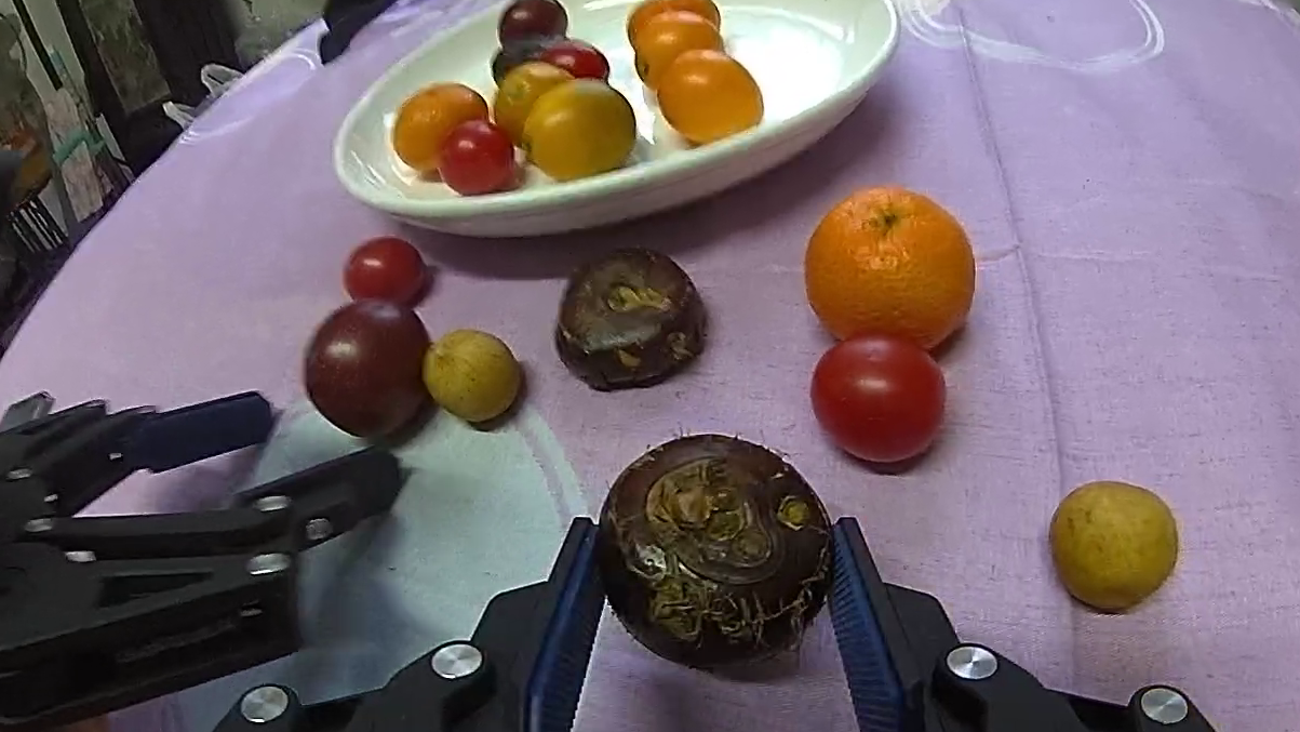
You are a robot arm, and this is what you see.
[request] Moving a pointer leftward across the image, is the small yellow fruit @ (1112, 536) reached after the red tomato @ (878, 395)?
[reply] no
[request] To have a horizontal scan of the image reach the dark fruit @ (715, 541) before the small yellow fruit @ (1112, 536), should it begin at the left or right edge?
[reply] left
